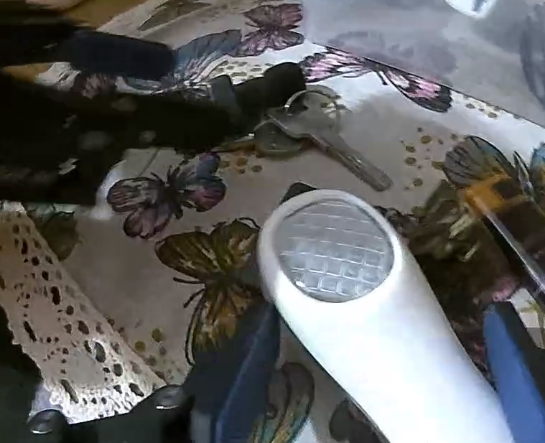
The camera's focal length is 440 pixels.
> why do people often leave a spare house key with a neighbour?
so they can still get in if they lose theirs or lock themselves out.
> What is the distance between the surface at column 54, row 251 and the white torch seen at column 391, row 339, measured point to point? In mm, please.
137
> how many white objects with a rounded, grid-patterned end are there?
just one
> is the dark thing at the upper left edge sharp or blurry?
blurry
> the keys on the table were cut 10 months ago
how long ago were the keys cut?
10 months ago
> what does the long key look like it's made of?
metal
